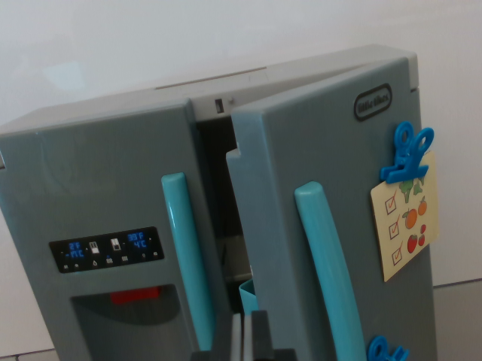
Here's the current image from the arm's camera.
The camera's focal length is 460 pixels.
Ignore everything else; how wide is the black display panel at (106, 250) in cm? A gripper closing on the black display panel at (106, 250) needs an opening of about 2.7 cm.
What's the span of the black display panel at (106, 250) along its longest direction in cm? The estimate for the length of the black display panel at (106, 250) is 8.4 cm.
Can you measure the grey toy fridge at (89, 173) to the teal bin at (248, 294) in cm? Measured in 3D, the distance from the grey toy fridge at (89, 173) to the teal bin at (248, 294) is 14.8 cm.
